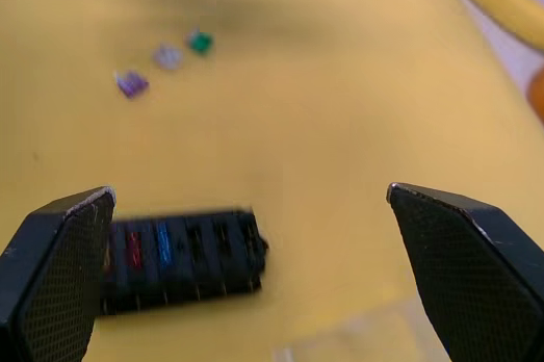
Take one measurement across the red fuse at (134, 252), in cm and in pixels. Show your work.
True size ~ 1.7 cm
Edge pixels: (134, 232), (134, 267)
Size in the image = 267 - 232 = 35 px
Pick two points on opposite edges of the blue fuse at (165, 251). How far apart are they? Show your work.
True size ~ 2.3 cm
Edge pixels: (162, 222), (167, 268)
Size in the image = sqrt((167 - 162)**2 + (268 - 222)**2) = 46 px
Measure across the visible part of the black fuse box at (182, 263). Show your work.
True size ~ 4.4 cm
Edge pixels: (178, 215), (186, 300)
Size in the image = sqrt((186 - 178)**2 + (300 - 215)**2) = 85 px
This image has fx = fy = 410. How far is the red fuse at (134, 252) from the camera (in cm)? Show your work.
Depth = focal length * true size / size in the image = 410 * 1.7 / 35 = 19.9 cm
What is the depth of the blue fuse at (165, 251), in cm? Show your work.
Depth = focal length * true size / size in the image = 410 * 2.3 / 46 = 20.5 cm
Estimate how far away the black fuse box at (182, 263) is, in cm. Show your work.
Depth = focal length * true size / size in the image = 410 * 4.4 / 85 = 21.2 cm
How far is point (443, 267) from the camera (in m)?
0.08
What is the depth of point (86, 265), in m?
0.08
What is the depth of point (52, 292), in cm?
6.6
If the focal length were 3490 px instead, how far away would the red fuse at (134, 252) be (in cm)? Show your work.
Depth = focal length * true size / size in the image = 3490 * 1.7 / 35 = 169.5 cm
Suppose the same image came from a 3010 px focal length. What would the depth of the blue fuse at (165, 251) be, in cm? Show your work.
Depth = focal length * true size / size in the image = 3010 * 2.3 / 46 = 150.5 cm
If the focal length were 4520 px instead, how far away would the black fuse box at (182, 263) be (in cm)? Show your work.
Depth = focal length * true size / size in the image = 4520 * 4.4 / 85 = 234.0 cm
